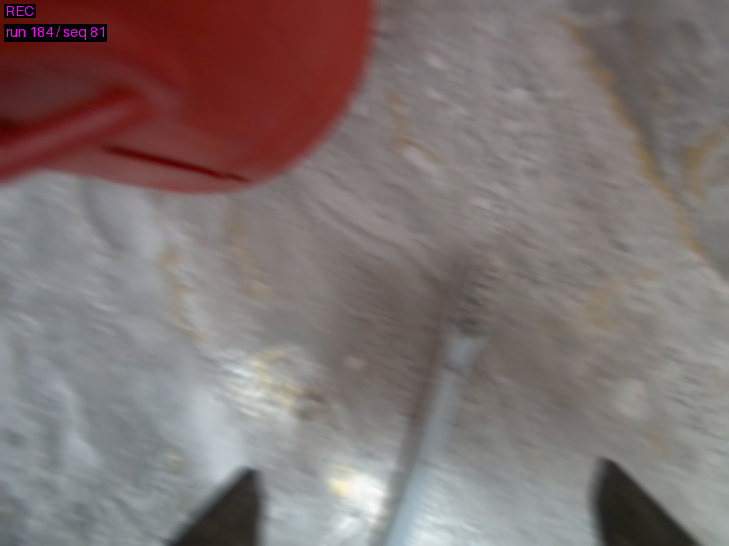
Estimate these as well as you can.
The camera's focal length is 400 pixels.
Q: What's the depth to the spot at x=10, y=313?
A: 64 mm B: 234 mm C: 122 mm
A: C
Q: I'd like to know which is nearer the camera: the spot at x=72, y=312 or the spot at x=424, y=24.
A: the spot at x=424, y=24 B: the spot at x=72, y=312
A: A
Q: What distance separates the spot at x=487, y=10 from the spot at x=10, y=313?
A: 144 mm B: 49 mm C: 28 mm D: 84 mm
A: A
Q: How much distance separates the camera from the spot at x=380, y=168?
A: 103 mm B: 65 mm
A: A
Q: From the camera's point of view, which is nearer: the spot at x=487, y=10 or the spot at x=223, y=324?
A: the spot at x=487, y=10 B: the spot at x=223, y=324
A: A
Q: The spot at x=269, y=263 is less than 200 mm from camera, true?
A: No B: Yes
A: B
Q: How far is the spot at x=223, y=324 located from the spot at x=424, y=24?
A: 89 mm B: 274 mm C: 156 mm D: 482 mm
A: A
